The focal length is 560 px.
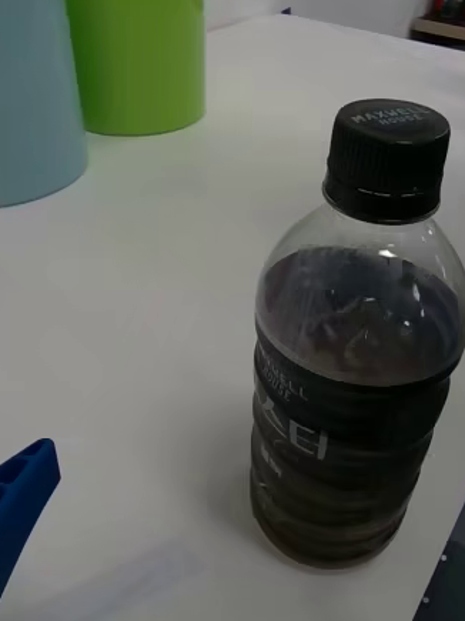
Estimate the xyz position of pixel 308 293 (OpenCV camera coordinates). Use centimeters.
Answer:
(2.2, -0.5, 15.8)

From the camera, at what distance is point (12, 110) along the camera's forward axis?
420mm

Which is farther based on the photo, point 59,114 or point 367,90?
point 367,90

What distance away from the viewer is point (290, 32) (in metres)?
0.882

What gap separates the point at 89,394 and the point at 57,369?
1.13 inches

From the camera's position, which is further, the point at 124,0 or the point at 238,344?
the point at 124,0

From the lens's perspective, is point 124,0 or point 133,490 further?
point 124,0

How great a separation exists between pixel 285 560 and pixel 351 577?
2.8 cm

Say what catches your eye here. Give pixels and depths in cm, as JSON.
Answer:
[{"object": "desk", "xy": [146, 304], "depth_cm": 36.2}]

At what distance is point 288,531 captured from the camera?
0.740 ft

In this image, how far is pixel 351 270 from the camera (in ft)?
0.500

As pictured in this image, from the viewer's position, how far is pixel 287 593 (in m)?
0.225

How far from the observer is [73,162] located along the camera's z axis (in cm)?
48.5

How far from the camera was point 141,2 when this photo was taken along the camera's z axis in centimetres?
48.5

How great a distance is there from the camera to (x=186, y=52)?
53.9 centimetres

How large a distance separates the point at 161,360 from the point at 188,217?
0.525 ft

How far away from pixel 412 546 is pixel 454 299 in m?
0.133

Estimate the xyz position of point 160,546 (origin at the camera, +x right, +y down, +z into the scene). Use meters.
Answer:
(-0.030, 0.099, 0.241)
